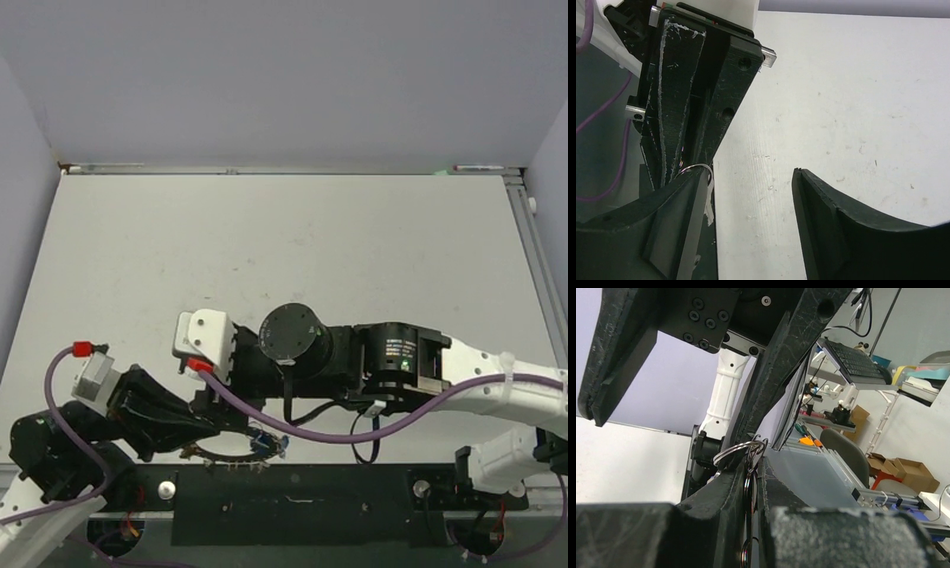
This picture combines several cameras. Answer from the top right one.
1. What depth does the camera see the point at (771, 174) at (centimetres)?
50.4cm.
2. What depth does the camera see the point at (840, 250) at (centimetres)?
7.5cm.
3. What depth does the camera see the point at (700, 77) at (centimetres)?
14.9cm.
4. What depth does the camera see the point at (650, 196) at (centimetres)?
9.5cm.
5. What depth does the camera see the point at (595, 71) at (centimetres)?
49.7cm.
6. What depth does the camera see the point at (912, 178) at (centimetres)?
55.9cm.
